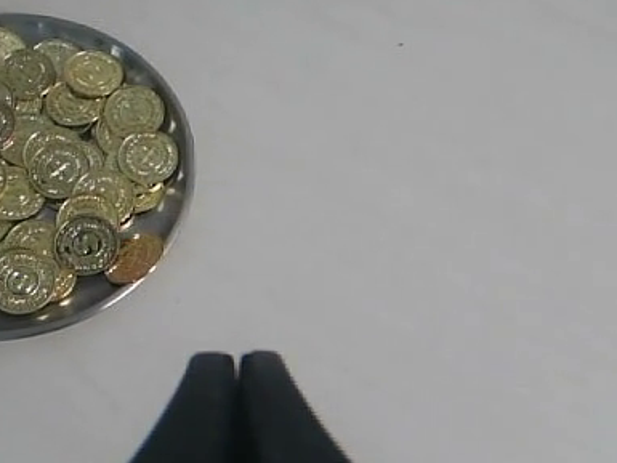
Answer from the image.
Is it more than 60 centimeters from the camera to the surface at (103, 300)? No
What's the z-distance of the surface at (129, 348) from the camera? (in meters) 0.40
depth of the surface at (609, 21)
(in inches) 22
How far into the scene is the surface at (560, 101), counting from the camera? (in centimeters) 52
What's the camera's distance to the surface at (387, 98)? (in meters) 0.50
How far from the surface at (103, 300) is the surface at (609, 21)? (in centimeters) 39
